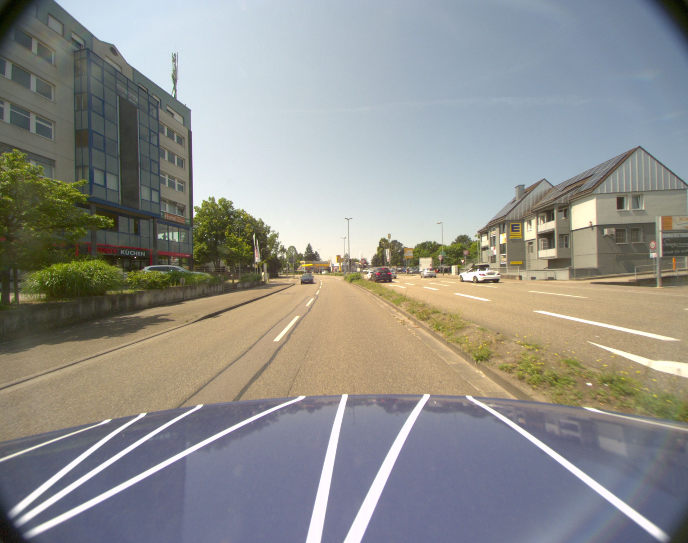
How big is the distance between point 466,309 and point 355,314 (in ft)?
12.9

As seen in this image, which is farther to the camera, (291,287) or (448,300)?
(291,287)

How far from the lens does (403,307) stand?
9.07 metres

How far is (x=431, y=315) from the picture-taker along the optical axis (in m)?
6.94

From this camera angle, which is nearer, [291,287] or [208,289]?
[208,289]

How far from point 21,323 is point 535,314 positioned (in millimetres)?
15123

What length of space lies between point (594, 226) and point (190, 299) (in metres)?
35.4

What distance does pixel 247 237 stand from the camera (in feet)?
210

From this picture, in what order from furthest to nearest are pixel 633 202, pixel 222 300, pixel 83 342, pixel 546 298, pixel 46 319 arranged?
pixel 633 202 → pixel 222 300 → pixel 546 298 → pixel 46 319 → pixel 83 342

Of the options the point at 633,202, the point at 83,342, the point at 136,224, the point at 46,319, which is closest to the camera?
the point at 83,342

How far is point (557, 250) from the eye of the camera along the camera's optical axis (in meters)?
26.1

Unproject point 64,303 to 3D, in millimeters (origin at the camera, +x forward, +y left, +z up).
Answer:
(8721, 10136, -1070)

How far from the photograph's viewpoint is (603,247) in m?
23.1

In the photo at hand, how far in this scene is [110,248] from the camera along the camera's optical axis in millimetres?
22374

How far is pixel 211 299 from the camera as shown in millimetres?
15703

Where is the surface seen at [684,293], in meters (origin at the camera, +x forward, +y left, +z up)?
(10.97, -15.38, -0.86)

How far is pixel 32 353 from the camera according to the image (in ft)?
19.0

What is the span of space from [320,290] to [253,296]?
5.75 meters

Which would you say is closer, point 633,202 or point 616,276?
point 616,276

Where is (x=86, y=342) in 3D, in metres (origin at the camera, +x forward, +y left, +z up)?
(6.53, 7.00, -1.84)

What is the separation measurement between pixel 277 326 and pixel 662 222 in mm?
20689

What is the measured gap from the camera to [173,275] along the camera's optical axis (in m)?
16.7

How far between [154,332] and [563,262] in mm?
36564
